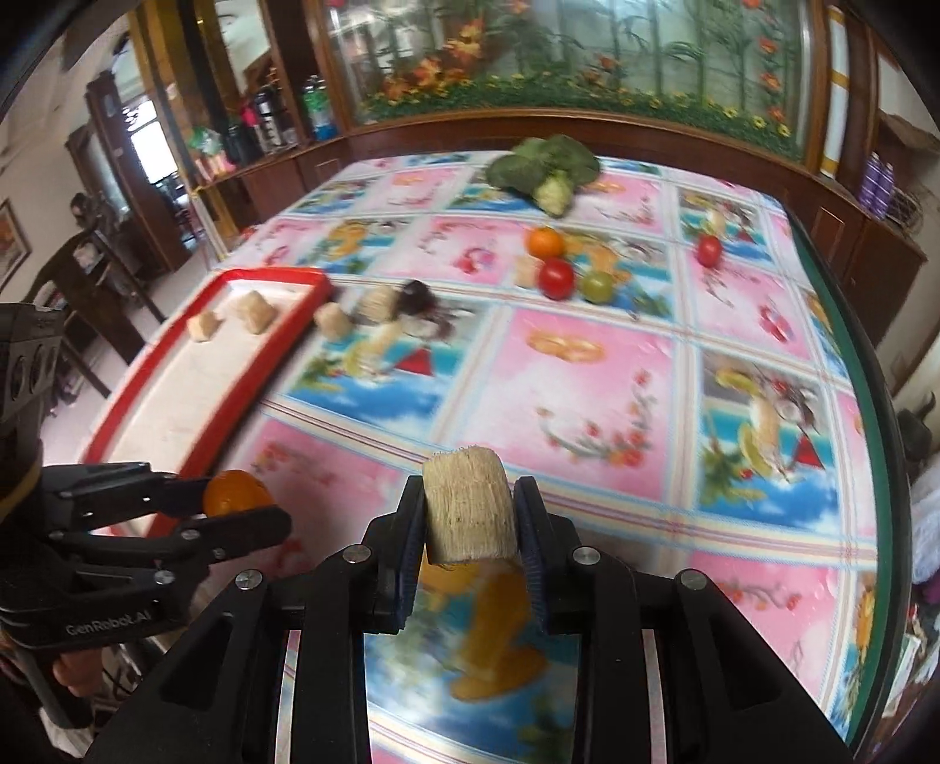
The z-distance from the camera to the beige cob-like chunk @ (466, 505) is 10.1 centimeters.
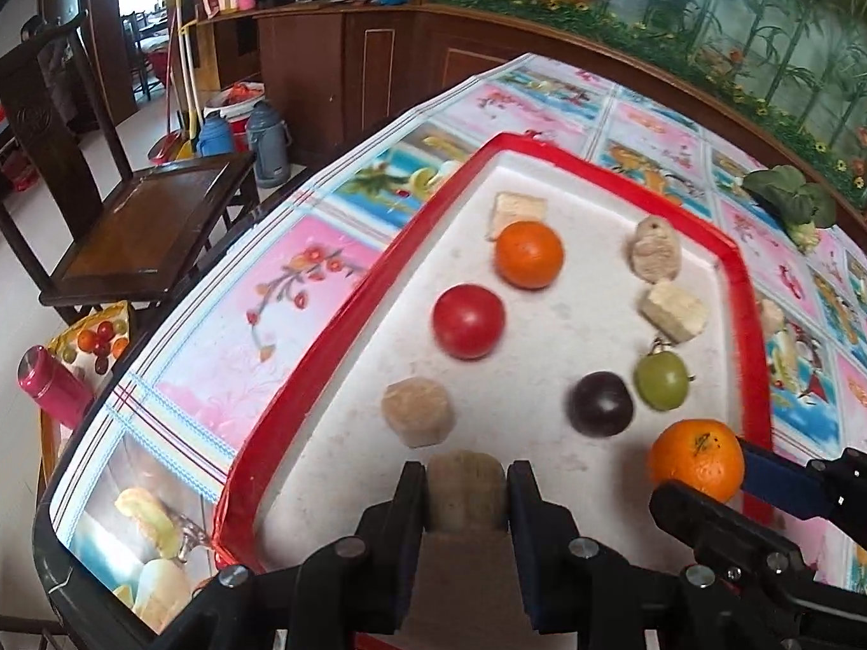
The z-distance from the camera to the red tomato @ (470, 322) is 15.3 centimeters.
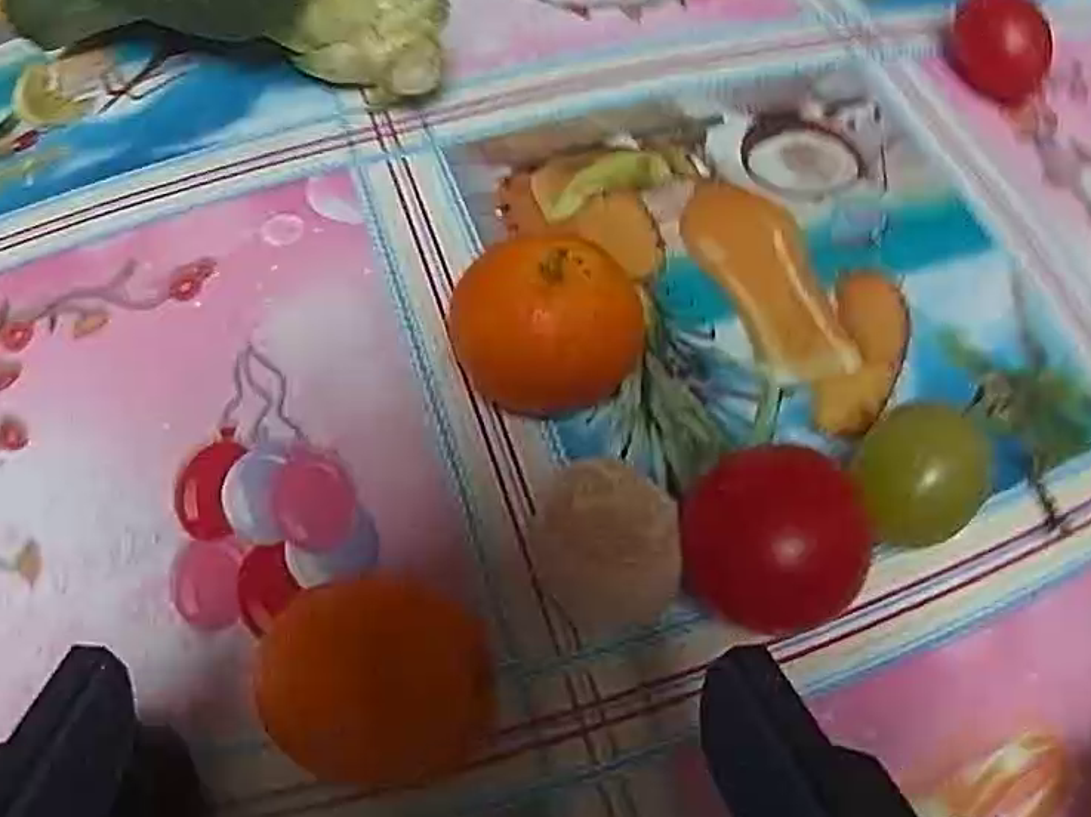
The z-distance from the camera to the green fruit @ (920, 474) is 13.5 centimeters.
